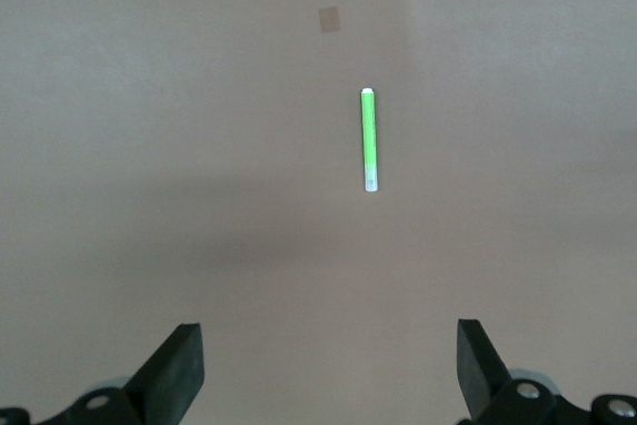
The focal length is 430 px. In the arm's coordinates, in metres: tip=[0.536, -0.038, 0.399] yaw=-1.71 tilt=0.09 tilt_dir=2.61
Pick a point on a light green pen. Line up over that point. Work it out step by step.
Light green pen: pixel (367, 95)
Spot straight below the gripper: (361, 161)
Offset right in the image ≈ 0.009 m
Offset up in the image ≈ 0.086 m
Image right, in the arm's axes = (cos(yaw), sin(yaw)) = (cos(-1.71), sin(-1.71)) = (-0.139, -0.990)
Image up, in the arm's axes = (-sin(yaw), cos(yaw)) = (0.990, -0.139)
Move = offset right · image right + offset up · image up = 0.009 · (-0.139, -0.990) + 0.086 · (0.990, -0.139) = (0.084, -0.021) m
New position = tip + move = (0.536, -0.038) + (0.084, -0.021) = (0.620, -0.059) m
Distance to move = √(0.084² + (-0.021)²) = 0.087 m
Lined up before the move (within 0.02 m)? 0.087 ≥ 0.02, so no
